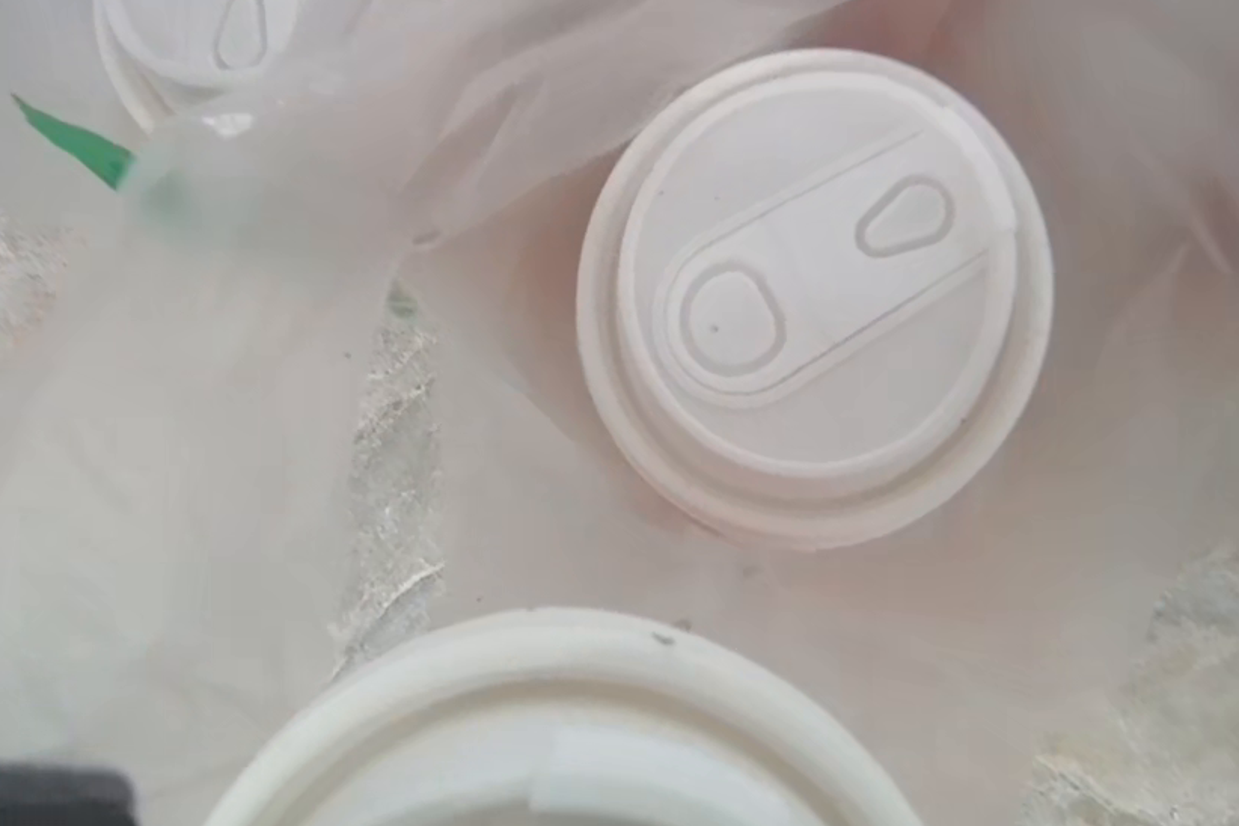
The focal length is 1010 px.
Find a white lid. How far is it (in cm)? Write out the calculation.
Location: (813, 275)
Endpoints: (579, 299), (1049, 299)
Span in the image = 1049 - 579 = 470 px
Real span ≈ 9.3 cm
Distance from the camera = focal length · real span / span in the image = 1010 · 9.3 / 470 = 20.0 cm
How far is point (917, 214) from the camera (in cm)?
19.6
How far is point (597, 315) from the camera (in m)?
0.205
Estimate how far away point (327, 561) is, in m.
0.390
